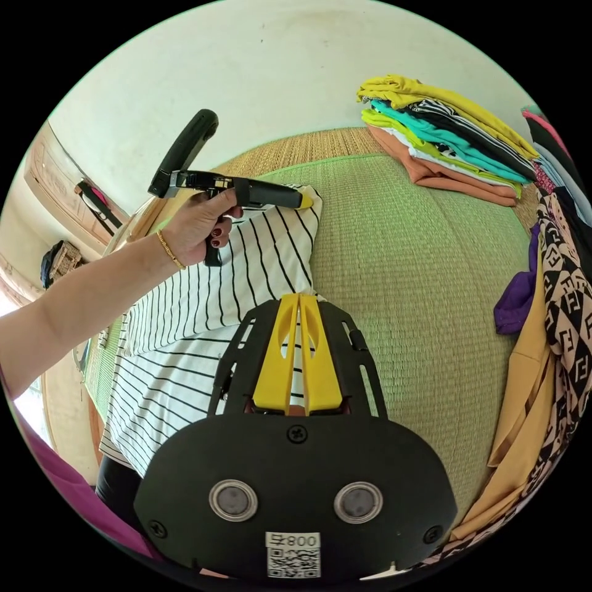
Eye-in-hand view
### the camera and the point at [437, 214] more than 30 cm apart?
No

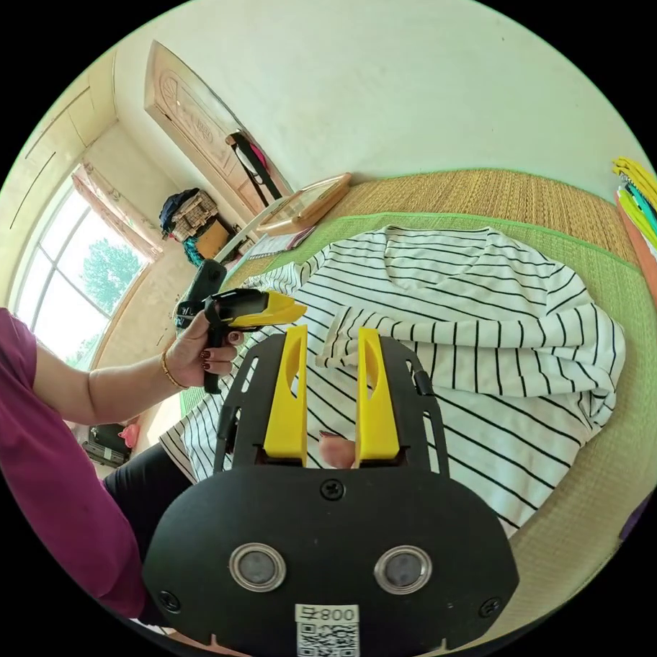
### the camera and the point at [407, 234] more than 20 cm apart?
Yes

